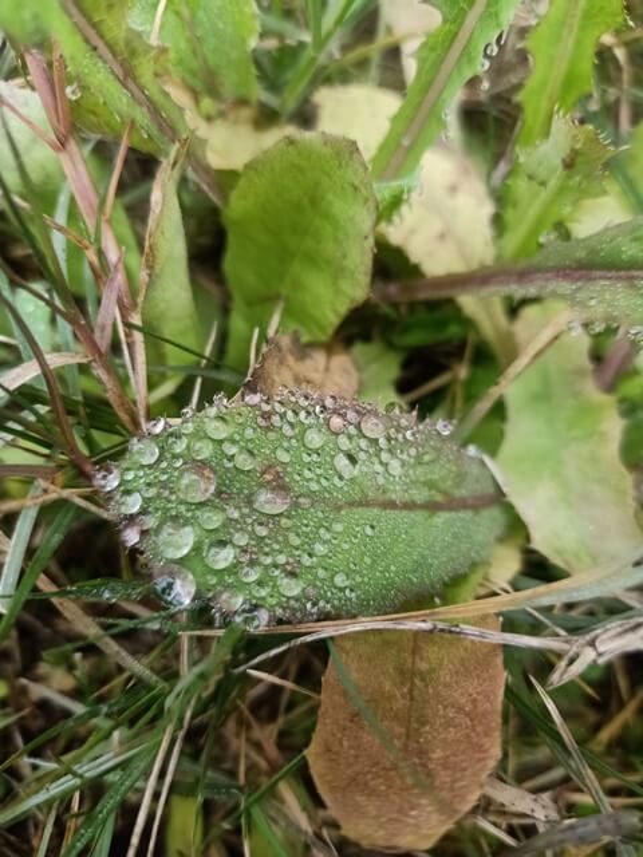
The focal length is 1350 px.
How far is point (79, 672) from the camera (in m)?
0.21
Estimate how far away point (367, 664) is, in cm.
19.3
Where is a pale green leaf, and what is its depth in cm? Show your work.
Location: (567, 455)
Endpoints: (535, 305), (591, 568)
Size in pixels = √((591 - 535)² + (568 - 305)²) = 269 px
Real size ≈ 4.2 cm
Distance from the camera = focal length × real size / size in pixels = 1350 × 4.2 / 269 = 21.1 cm
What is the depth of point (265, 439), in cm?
17.9
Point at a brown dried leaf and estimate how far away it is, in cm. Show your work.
Location: (407, 733)
Endpoints: (362, 845), (445, 636)
Size in pixels = √((445 - 362)² + (845 - 636)²) = 225 px
Real size ≈ 3.2 cm
Distance from the camera = focal length × real size / size in pixels = 1350 × 3.2 / 225 = 19.2 cm
